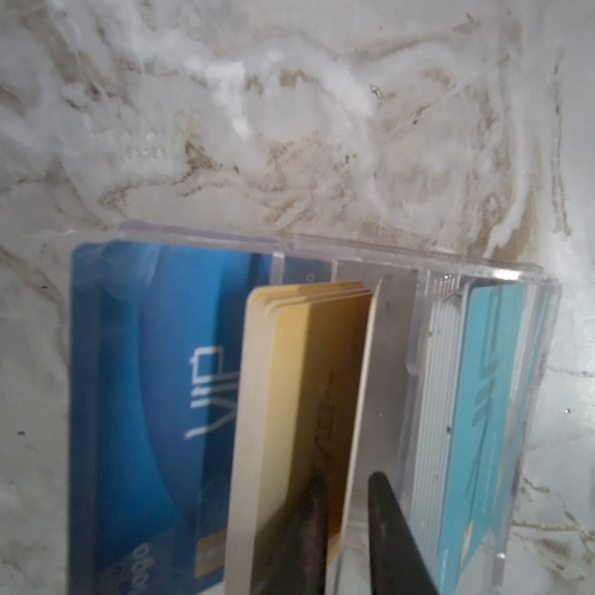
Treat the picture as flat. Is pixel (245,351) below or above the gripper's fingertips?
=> Above.
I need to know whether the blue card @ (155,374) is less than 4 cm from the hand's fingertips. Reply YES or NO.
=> NO.
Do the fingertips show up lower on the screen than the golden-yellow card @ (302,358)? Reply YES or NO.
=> YES.
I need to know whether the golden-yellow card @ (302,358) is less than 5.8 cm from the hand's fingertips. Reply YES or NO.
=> YES.
